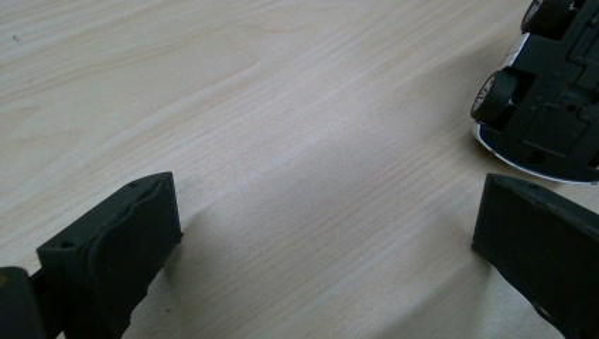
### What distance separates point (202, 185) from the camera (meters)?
0.106 metres

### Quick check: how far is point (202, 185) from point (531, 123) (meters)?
0.109 metres

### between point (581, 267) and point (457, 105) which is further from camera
point (457, 105)

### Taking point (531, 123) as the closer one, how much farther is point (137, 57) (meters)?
0.036 metres

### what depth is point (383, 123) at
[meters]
0.117 metres

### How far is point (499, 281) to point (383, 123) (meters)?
0.064 metres

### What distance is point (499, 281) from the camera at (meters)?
0.093 metres

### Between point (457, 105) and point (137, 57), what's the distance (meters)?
0.134 metres

